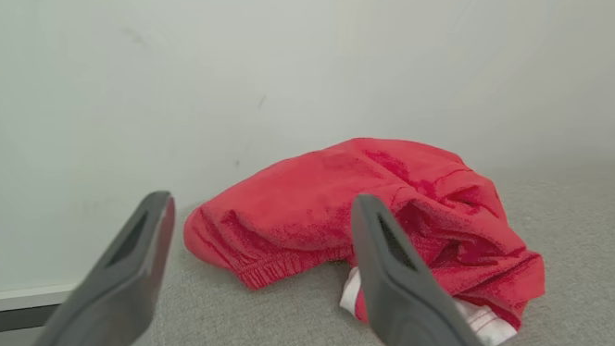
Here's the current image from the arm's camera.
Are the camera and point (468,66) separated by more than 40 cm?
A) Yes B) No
A) Yes

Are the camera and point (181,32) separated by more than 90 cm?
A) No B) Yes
A) No

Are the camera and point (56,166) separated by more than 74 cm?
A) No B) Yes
A) No

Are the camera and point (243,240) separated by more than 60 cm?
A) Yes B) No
B) No

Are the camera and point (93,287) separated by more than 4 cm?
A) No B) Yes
B) Yes

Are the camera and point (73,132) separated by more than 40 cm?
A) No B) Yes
B) Yes

